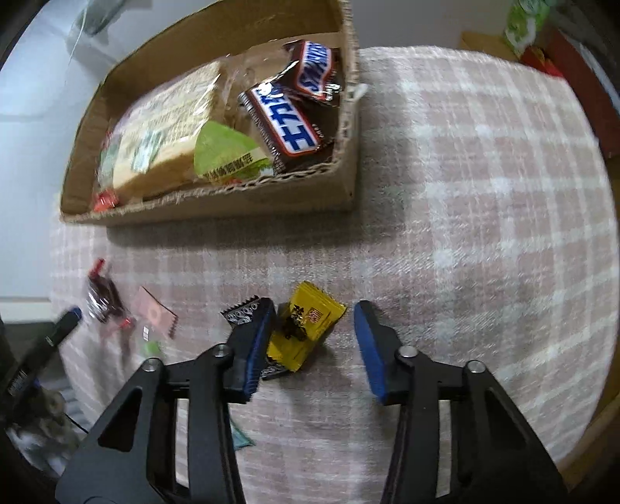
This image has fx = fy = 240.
**Question:** With the dark packet at 298,130 as the fixed target, is the yellow packet at 313,312 moved down or up in the image?
**Answer:** Up.

**Question:** Is the yellow packet at 313,312 too wide to be grasped by fingers that can open only to 4 centimeters? Write 1 for yes and 0 for no.
**Answer:** 0

